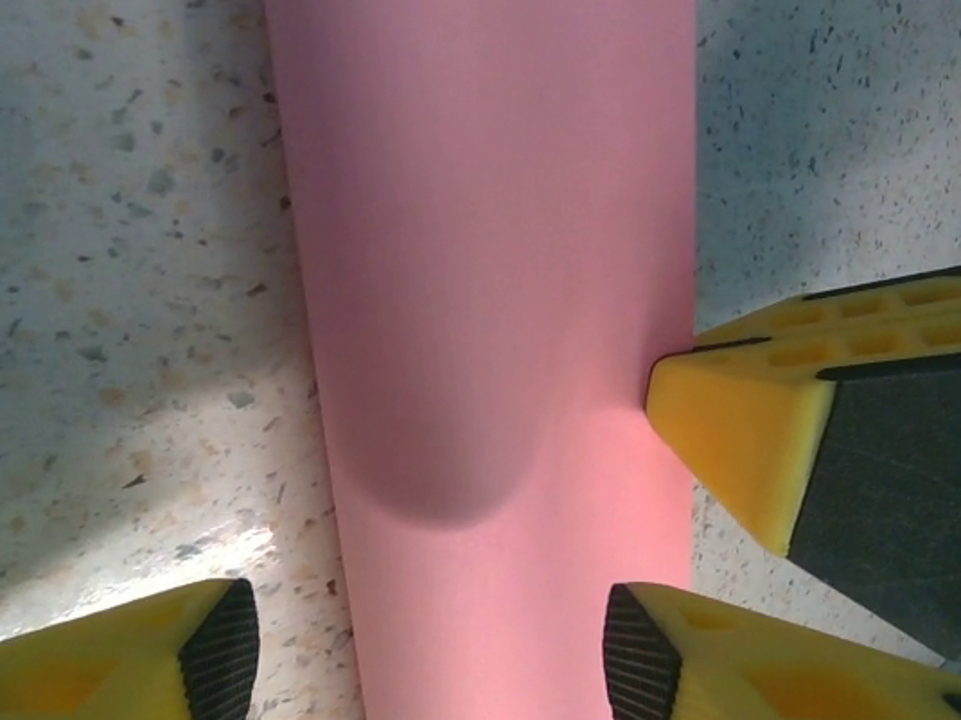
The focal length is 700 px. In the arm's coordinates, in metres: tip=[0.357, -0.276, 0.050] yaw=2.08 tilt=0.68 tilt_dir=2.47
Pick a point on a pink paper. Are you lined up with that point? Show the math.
Pink paper: pixel (485, 88)
Where the gripper would land, going straight down: (301, 513)
Error right in the picture: about 0.026 m
Error up in the picture: about 0.070 m
Picture right, in the arm's axes = (cos(yaw), sin(yaw)) = (cos(2.08), sin(2.08)) = (-0.487, 0.873)
Picture up, in the arm's axes = (-sin(yaw), cos(yaw)) = (-0.873, -0.487)
Move = error right * picture right + error up * picture up = 0.026 * (-0.487, 0.873) + 0.070 * (-0.873, -0.487) = (-0.074, -0.011) m
Goal = tip + move = (0.357, -0.276) + (-0.074, -0.011) = (0.283, -0.287) m
Distance to move = sqrt((-0.074)^2 + (-0.011)^2) = 0.075 m
Lined up (within 0.02 m)? 0.075 >= 0.02, so no
